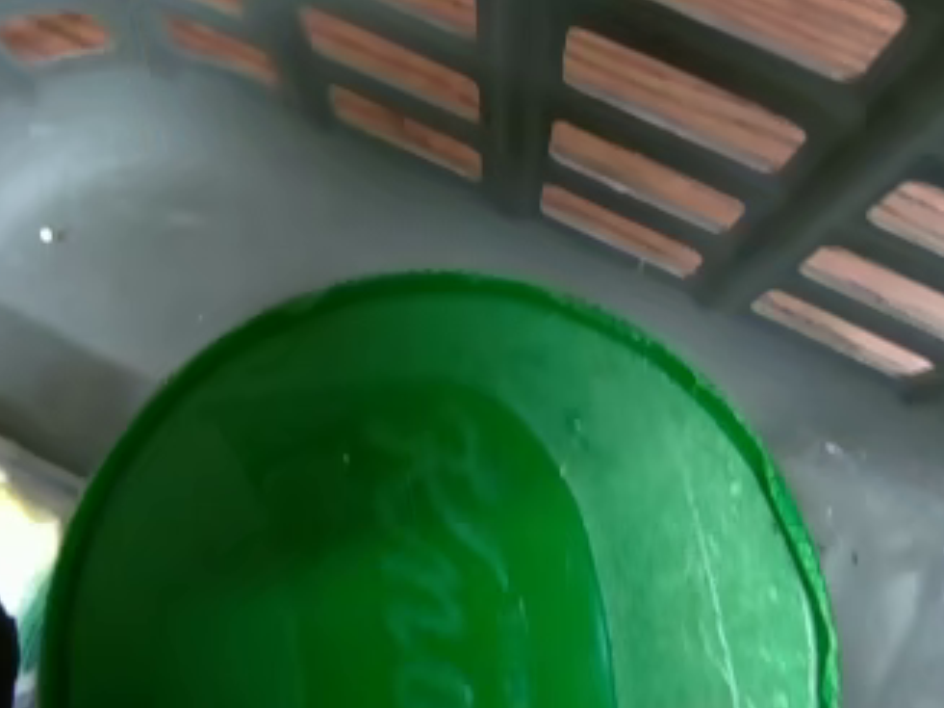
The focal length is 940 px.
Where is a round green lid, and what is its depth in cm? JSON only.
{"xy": [443, 602], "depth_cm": 7.3}
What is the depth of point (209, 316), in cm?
16.8
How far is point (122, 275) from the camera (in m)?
0.17
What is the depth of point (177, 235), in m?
0.17
